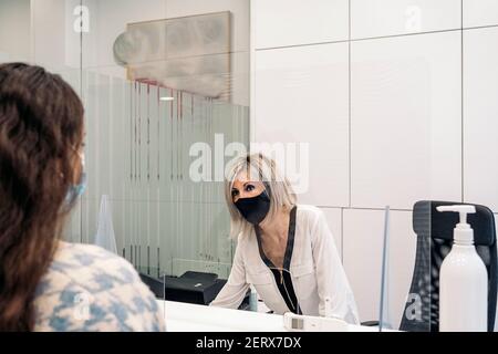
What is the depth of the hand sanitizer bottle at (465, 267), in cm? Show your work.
Edges: (461, 204), (464, 331)
True span ≈ 21.6 cm
Span in the image = sqrt((464 - 461)^2 + (331 - 204)^2) = 127 px
Focal length ≈ 450 px
Distance from the camera = focal length * true span / span in the image = 450 * 21.6 / 127 = 76.5 cm
